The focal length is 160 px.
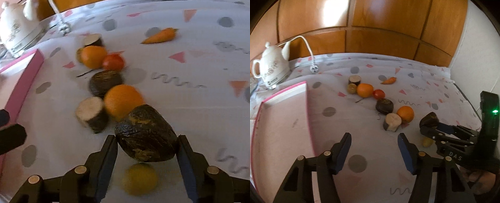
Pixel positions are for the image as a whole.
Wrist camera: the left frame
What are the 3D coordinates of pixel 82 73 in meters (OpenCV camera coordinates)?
(-0.067, -0.043, 0.247)

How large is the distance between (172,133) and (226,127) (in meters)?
0.072

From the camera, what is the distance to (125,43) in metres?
0.273

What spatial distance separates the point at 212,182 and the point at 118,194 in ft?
0.284

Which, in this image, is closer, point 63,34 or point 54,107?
point 54,107

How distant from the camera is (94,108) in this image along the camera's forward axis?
0.162 metres

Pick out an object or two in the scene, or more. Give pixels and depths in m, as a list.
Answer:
- patterned cloth [228,109]: 0.143 m
- yellow fruit [140,178]: 0.112 m
- dark wrinkled fruit [145,134]: 0.100 m

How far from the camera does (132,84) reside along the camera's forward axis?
20.5cm

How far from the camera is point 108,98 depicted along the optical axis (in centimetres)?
15.9

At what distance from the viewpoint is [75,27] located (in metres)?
0.400

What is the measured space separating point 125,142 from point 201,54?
17.3cm

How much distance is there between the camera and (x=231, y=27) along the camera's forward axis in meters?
0.222

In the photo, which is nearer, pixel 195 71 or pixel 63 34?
pixel 195 71

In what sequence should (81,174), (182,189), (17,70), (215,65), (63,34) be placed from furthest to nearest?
(63,34), (17,70), (215,65), (182,189), (81,174)

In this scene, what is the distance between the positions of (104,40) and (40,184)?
0.923 ft

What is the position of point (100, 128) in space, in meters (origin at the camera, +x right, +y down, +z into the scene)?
(-0.026, 0.028, 0.166)

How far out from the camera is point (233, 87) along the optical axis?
0.513 feet

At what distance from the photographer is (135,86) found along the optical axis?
0.201m
